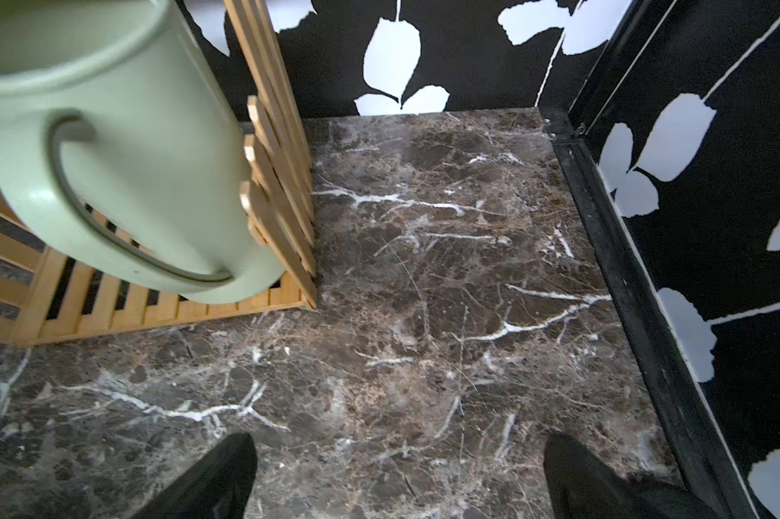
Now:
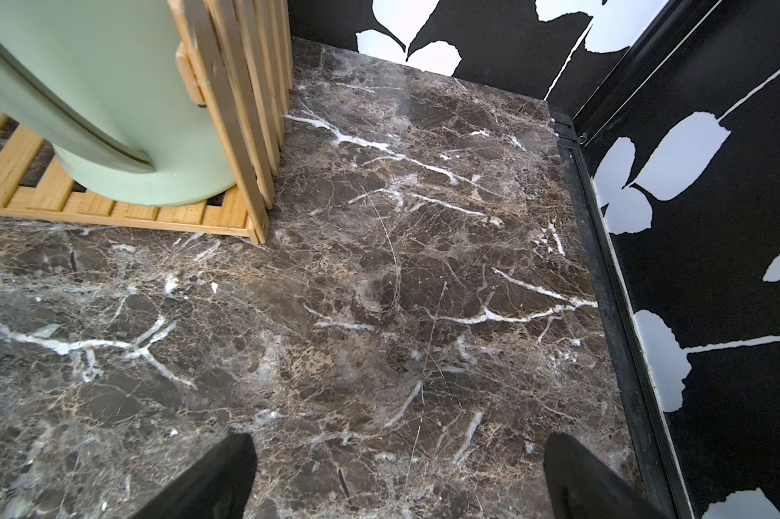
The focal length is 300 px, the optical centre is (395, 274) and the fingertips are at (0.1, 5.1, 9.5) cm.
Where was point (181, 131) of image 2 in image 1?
[246, 249]
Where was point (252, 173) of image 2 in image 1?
[297, 258]
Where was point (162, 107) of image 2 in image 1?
[233, 239]
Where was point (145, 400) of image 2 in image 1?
[258, 444]
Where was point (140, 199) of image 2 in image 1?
[225, 300]
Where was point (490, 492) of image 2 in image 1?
[530, 480]
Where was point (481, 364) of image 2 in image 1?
[508, 373]
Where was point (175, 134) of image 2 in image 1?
[244, 252]
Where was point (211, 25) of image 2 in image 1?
[262, 191]
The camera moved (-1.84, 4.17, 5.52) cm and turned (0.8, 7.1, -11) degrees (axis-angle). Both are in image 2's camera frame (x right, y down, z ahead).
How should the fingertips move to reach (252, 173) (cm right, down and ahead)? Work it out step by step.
Same point in image 1: (297, 258)
Lens distortion: small
With the camera's turn undone = (297, 258) rotated by (-0.8, -7.1, 11) degrees = (259, 239)
Disparity in y = 239 − 173 = 66 px
Pixels from centre = 239 − 274 = -35 px
Depth = (focal length × move down − pixels from centre × move ahead) ÷ disparity = (300 × 4.17 − (-35) × 5.52) ÷ 66 = (1251 − (-193.2)) ÷ 66 = 1444.2 ÷ 66 = 21.9 cm
Right of the camera ≈ -10.3 cm
Down from the camera ≈ -6.8 cm
From the fingertips = (right, down, depth) − fingertips = (-10.3, -6.8, 21.9) − (0.1, 5.1, 9.5) = (-10.4, -11.9, 12.4) cm
If I closed now, would that point be between the fingertips? no
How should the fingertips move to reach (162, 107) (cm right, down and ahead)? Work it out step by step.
Same point in image 1: (233, 239)
Lens distortion: small
With the camera's turn undone = (233, 239) rotated by (-0.8, -7.1, 11) degrees = (192, 204)
Disparity in y = 204 − 107 = 97 px
Pixels from centre = 204 − 274 = -70 px
Depth = (focal length × move down − pixels from centre × move ahead) ÷ disparity = (300 × 4.17 − (-70) × 5.52) ÷ 97 = (1251 − (-386.4)) ÷ 97 = 1637.4 ÷ 97 = 16.9 cm
Right of the camera ≈ -13.1 cm
Down from the camera ≈ -8.8 cm
From the fingertips = (right, down, depth) − fingertips = (-13.1, -8.8, 16.9) − (0.1, 5.1, 9.5) = (-13.2, -13.9, 7.4) cm
If I closed now, would that point be between the fingertips? no
